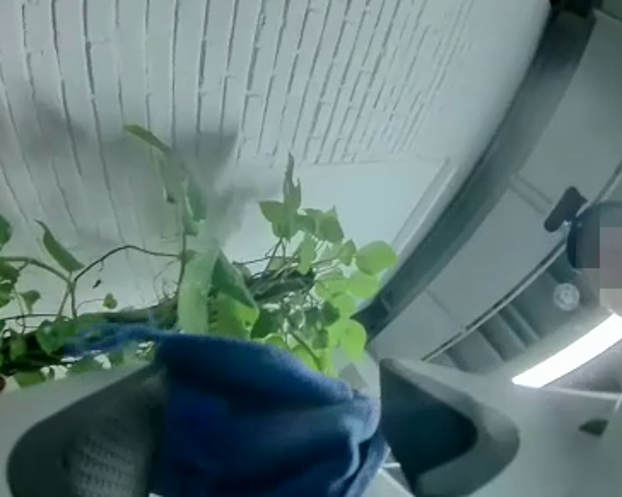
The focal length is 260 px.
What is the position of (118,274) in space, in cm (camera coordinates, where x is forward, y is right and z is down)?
(83.9, -74.1, 10.8)

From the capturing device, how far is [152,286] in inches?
39.03

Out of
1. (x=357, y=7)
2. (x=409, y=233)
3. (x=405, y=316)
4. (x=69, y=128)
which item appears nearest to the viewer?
(x=69, y=128)

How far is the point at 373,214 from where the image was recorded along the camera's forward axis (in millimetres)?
1614

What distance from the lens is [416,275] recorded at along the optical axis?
2933mm

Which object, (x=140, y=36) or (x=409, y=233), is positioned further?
(x=409, y=233)

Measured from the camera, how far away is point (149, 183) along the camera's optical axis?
0.677 meters

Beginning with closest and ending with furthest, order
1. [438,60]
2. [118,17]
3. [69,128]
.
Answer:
[118,17] → [69,128] → [438,60]

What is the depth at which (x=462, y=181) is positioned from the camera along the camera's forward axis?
2168mm

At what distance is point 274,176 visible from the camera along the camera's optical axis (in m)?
0.937

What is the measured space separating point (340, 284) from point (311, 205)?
418 millimetres

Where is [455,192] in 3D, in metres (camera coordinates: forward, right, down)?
(2.236, 1.341, -0.507)

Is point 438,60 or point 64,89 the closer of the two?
point 64,89

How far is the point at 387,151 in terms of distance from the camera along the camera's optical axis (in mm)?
1216

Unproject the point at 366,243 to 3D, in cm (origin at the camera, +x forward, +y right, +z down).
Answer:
(188.3, 40.6, -3.6)

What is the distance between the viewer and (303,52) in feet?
2.098

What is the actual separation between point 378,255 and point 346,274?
0.169 meters

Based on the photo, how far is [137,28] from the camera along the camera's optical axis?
37.2cm

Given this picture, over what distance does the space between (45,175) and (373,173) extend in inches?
52.26

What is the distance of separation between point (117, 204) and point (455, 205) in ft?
8.749

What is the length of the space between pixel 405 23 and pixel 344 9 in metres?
0.295

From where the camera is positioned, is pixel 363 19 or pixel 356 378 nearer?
pixel 363 19

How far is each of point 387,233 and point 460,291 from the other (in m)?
0.956
